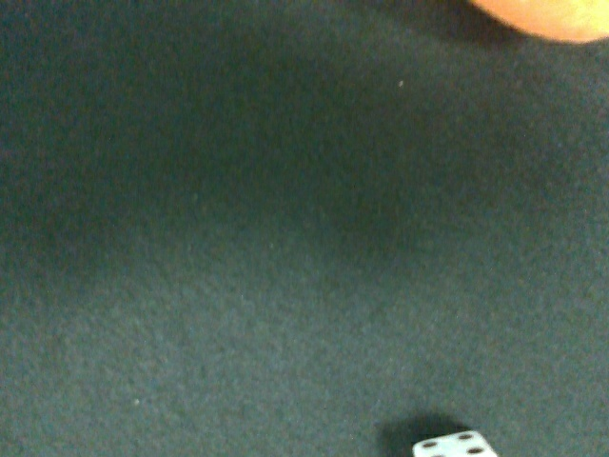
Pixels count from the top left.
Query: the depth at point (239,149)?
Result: ~13.5 cm
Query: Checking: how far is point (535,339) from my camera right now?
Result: ~13.3 cm
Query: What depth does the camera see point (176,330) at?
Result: ~13.5 cm
